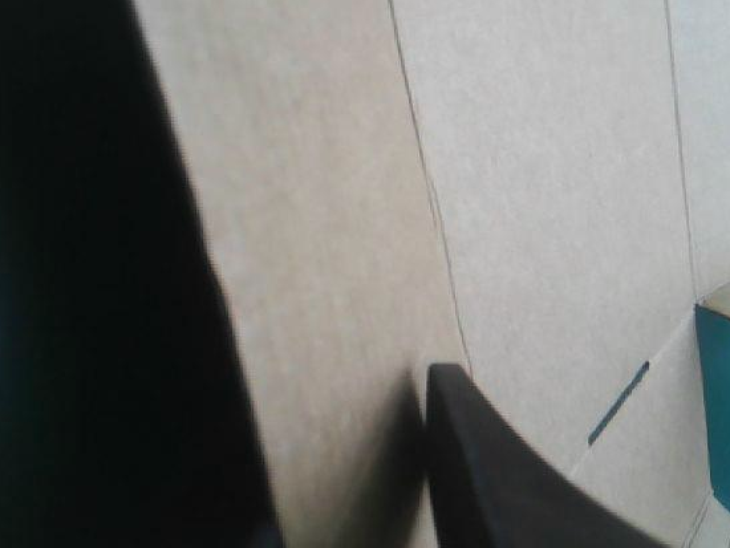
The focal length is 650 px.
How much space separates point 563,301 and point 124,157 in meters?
0.142

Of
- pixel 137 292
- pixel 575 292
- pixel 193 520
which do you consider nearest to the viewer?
pixel 193 520

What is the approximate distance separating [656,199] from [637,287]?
0.115 ft

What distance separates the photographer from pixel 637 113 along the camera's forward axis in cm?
22.9

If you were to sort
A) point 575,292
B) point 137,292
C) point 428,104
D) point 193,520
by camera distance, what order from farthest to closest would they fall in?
1. point 575,292
2. point 428,104
3. point 137,292
4. point 193,520

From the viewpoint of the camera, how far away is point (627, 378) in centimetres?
23.2

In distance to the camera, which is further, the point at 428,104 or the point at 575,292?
the point at 575,292

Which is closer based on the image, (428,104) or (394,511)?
(394,511)

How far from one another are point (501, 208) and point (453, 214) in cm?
2.1

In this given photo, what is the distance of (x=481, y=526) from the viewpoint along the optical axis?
0.236 feet

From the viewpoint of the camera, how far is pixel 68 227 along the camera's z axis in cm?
9.0

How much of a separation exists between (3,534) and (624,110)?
0.690 feet

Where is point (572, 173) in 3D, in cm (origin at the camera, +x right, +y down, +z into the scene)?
(6.3, -3.1, 19.9)

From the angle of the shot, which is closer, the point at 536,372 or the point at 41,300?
the point at 41,300

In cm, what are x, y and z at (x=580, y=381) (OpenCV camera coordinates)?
(6.7, 3.3, 20.7)

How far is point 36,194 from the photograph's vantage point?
0.285 ft

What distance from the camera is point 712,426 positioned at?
29.3cm

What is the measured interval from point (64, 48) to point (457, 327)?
0.100 meters

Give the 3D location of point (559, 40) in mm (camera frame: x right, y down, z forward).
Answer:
(57, -69, 190)

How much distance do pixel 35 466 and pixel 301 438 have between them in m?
0.035

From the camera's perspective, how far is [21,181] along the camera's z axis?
0.086 m

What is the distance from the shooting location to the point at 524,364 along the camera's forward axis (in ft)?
0.601

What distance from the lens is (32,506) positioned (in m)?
0.090
